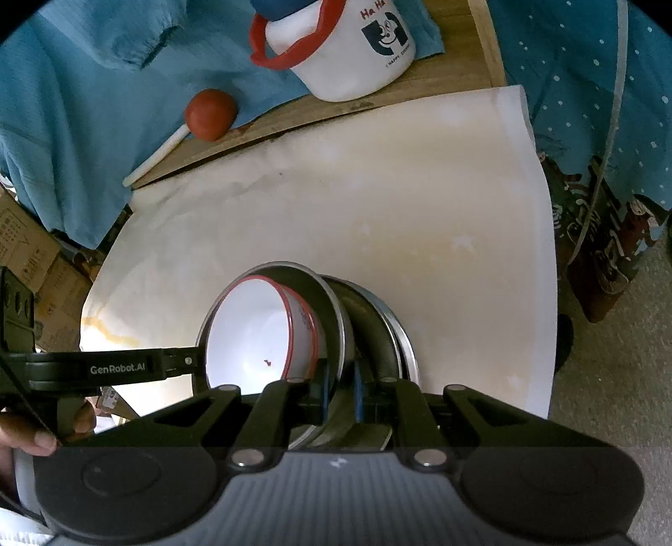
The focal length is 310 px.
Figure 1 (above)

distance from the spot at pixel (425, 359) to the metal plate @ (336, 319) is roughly 7 centimeters
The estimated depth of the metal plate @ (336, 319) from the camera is 14 centimeters.
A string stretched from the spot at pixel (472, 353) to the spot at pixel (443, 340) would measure 2 centimeters.
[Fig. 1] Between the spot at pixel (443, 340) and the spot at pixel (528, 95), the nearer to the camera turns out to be the spot at pixel (443, 340).
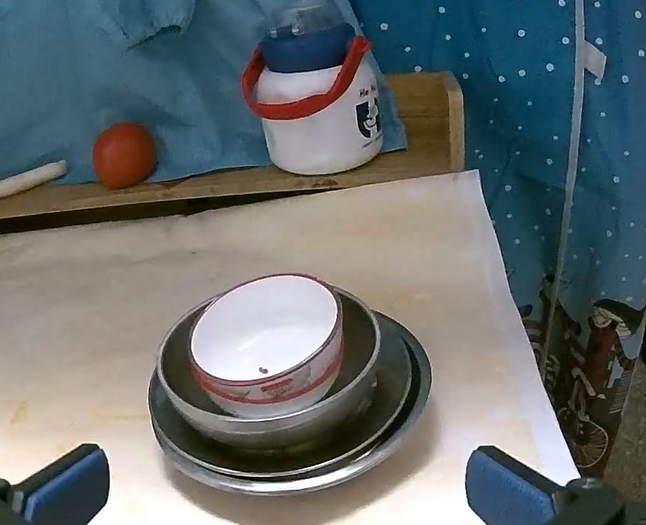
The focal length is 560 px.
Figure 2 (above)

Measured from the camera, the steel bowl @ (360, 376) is 26 centimeters away.
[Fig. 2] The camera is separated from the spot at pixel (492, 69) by 50 centimeters.
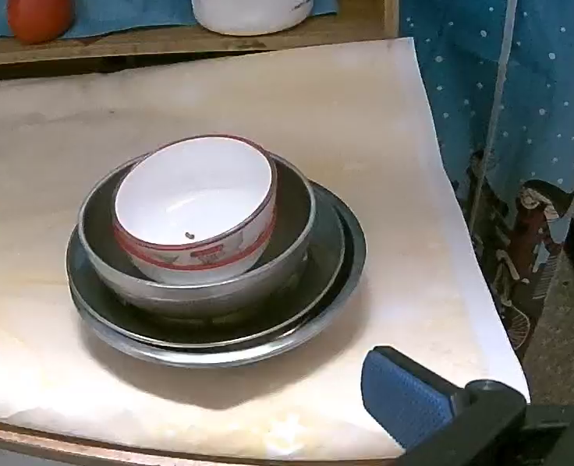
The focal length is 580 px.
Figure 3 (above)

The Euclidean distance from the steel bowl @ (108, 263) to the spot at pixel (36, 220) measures 14 centimeters.
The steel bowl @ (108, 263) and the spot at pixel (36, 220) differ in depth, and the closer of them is the steel bowl @ (108, 263).
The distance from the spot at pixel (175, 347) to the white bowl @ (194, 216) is 6 centimeters.
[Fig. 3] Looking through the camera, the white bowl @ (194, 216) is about 27 centimeters away.
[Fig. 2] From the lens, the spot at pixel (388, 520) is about 24 centimeters away.
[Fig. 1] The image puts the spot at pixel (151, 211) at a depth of 52 centimeters.
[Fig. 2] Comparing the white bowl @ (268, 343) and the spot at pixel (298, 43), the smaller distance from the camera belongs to the white bowl @ (268, 343).
